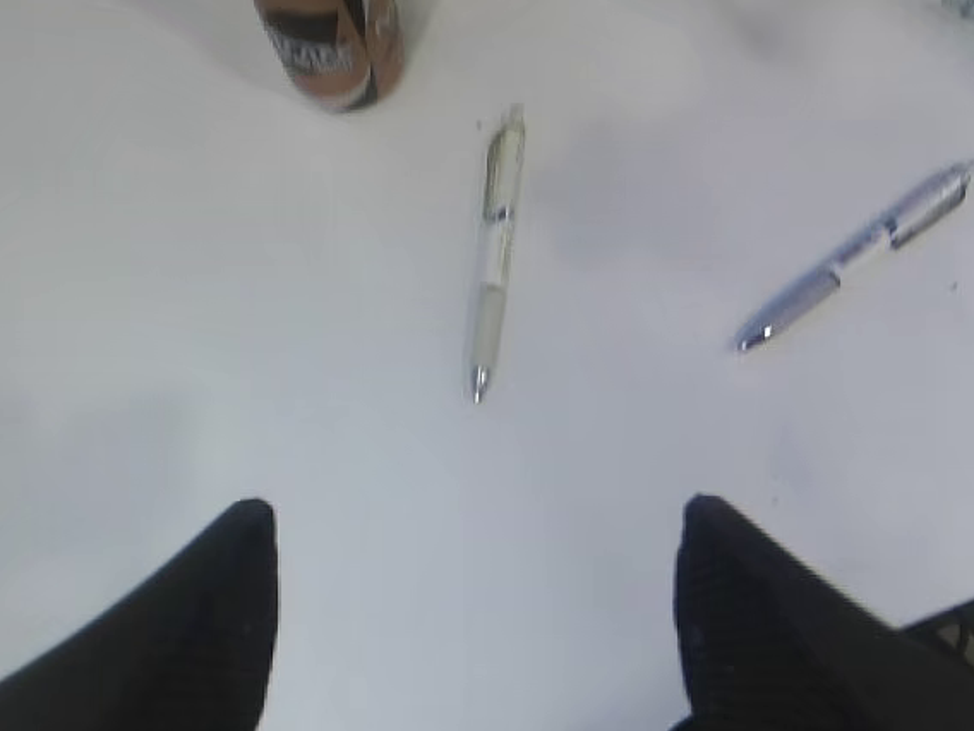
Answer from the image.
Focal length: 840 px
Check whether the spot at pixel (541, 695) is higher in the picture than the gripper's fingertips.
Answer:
no
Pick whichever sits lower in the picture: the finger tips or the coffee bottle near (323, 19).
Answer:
the finger tips
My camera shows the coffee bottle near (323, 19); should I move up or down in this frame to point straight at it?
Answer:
up
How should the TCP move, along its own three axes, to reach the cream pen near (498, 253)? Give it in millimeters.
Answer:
13 mm to the right, then 30 mm down, then 274 mm forward
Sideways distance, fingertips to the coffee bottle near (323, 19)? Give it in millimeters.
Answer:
58 mm to the left
